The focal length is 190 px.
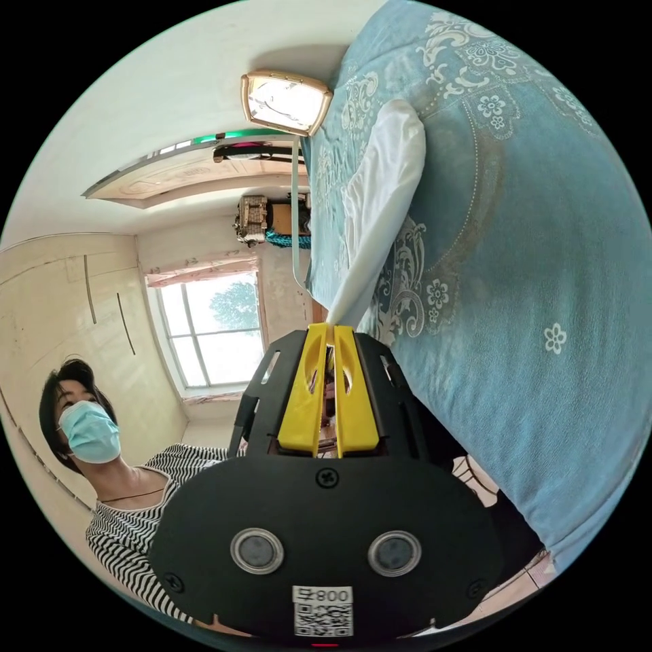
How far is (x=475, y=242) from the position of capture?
0.164m

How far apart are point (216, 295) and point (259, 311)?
3.069 feet

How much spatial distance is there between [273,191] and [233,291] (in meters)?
2.058

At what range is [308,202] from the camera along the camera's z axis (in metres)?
2.044

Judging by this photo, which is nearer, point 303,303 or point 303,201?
point 303,201

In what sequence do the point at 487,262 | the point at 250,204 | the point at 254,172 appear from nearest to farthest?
the point at 487,262, the point at 254,172, the point at 250,204

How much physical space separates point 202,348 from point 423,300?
4.501m

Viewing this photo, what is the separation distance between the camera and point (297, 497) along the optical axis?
4.0cm

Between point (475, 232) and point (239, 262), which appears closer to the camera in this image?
point (475, 232)

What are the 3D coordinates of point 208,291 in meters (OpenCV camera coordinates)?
(-2.324, -0.773, 3.214)

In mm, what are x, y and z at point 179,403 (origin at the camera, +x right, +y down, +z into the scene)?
(-3599, 1745, 3579)

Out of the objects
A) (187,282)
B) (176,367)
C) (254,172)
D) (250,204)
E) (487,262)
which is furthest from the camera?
(176,367)

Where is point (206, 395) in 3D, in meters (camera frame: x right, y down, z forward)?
(-2.765, 1.455, 3.677)

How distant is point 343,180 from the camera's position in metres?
0.499

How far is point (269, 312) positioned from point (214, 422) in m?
3.009

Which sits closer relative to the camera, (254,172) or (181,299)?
(254,172)

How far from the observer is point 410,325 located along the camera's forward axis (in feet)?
0.949

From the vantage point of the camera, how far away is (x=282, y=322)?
3.643 m

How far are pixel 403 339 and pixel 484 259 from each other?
0.185 meters

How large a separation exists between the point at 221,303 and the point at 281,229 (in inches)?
79.32

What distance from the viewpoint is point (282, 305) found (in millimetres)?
3501

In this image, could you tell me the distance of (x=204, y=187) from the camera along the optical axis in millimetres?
1507

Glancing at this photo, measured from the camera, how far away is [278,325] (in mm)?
3647
